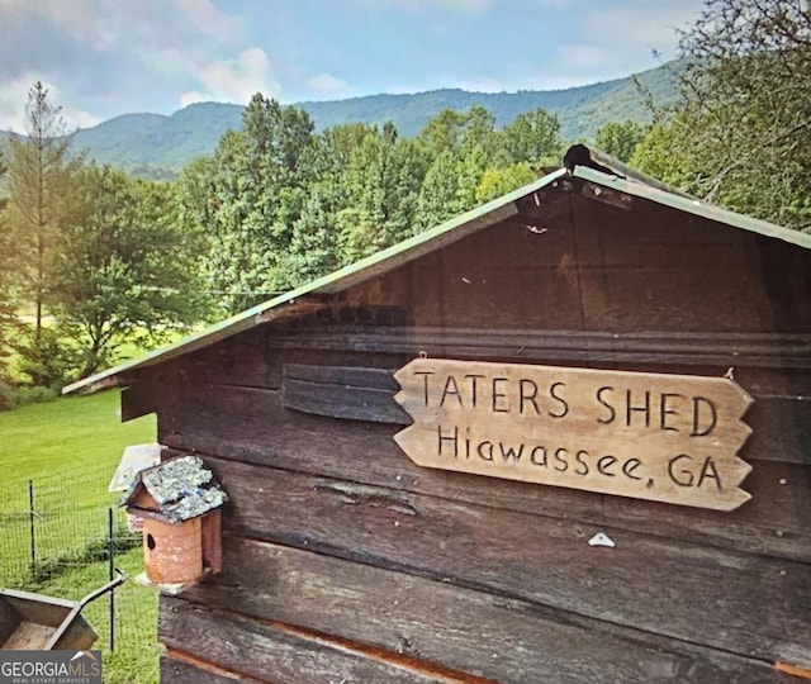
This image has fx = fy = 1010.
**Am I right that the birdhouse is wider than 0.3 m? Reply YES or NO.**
NO

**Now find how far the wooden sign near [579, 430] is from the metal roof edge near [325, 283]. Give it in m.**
0.59 m

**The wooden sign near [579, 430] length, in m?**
0.67 m

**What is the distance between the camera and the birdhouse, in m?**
2.23 m

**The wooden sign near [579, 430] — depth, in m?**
1.94 m

